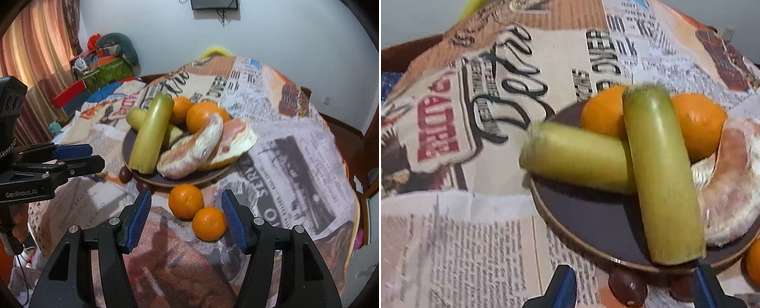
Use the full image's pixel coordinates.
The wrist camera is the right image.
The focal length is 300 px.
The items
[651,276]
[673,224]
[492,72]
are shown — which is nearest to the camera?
[673,224]

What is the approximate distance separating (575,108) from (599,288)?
164 mm

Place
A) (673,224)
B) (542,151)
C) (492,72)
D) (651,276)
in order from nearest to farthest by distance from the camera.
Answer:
1. (673,224)
2. (651,276)
3. (542,151)
4. (492,72)

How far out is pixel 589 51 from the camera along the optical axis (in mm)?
421

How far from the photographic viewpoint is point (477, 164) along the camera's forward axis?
0.224m

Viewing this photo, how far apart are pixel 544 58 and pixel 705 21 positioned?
149.1cm

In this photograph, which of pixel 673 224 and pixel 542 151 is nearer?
pixel 673 224

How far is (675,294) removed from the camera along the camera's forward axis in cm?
15.9

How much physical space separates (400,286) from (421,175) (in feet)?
0.294

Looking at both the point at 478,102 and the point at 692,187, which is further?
the point at 478,102

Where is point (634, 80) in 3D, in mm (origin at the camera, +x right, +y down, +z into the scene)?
(81, -100, 382)

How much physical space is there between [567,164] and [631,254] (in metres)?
0.071

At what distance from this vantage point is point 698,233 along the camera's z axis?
148 millimetres

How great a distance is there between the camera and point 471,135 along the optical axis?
26.3cm

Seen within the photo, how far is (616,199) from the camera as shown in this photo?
0.700 ft

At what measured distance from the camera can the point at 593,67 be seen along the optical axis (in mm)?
394

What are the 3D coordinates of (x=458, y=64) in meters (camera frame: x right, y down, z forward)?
(-0.175, -0.139, 0.418)

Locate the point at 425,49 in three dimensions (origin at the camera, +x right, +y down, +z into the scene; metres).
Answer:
(-0.422, -0.303, 0.736)

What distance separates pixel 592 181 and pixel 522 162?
0.049 metres

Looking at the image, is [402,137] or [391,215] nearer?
[391,215]

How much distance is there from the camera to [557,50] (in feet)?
1.374

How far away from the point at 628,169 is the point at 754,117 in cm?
22.4

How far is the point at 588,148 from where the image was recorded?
19.6 centimetres
